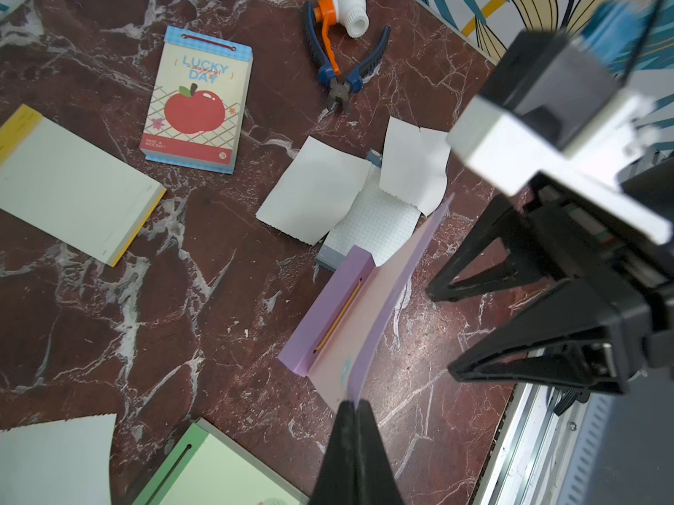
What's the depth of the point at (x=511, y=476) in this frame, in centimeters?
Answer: 32.6
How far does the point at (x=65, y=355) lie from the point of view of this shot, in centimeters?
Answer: 28.4
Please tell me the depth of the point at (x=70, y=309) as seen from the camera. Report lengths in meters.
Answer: 0.292
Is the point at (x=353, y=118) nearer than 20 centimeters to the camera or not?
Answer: no
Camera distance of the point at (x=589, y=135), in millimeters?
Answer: 91
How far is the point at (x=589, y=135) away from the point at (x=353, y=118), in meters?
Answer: 0.315
